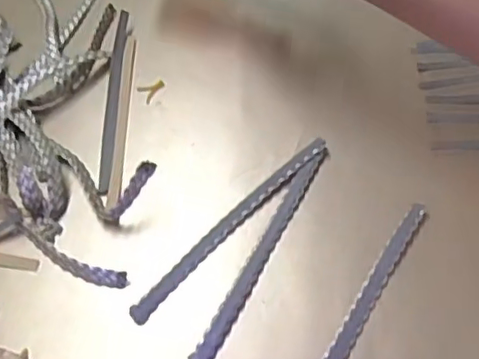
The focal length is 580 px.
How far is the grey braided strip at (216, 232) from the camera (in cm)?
42.6
